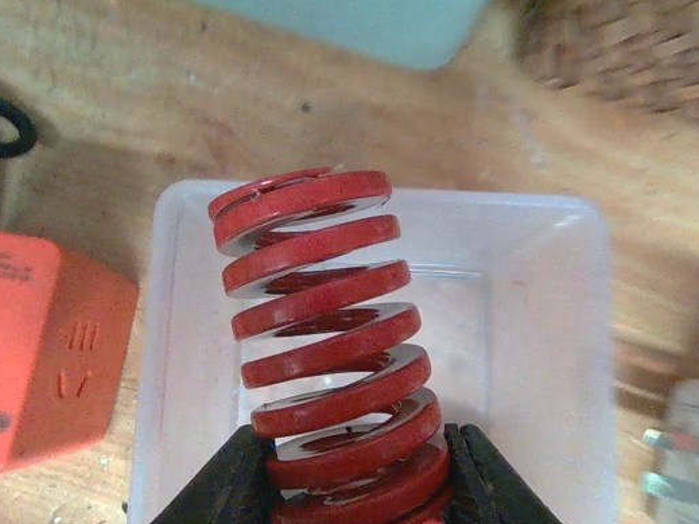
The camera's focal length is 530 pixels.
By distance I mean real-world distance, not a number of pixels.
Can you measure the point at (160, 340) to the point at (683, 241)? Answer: approx. 191 millimeters
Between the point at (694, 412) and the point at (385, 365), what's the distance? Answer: approx. 144 millimeters
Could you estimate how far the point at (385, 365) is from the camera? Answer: approx. 85 millimeters
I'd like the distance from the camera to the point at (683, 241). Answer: approx. 199 millimeters
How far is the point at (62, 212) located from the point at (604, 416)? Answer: approx. 192 millimeters
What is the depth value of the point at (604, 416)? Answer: approx. 121 millimeters
